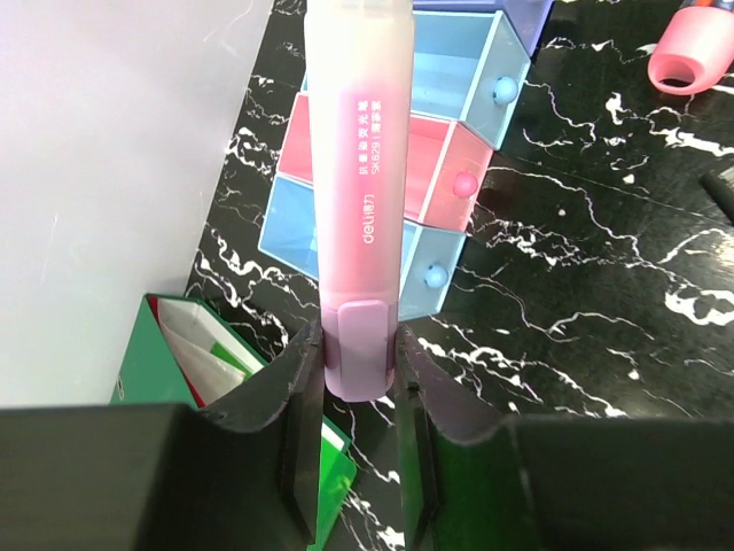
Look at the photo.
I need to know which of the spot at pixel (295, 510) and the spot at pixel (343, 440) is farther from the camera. The spot at pixel (343, 440).
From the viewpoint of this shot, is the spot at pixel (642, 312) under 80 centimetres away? Yep.
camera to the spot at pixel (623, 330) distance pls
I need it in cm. 31.2 centimetres.
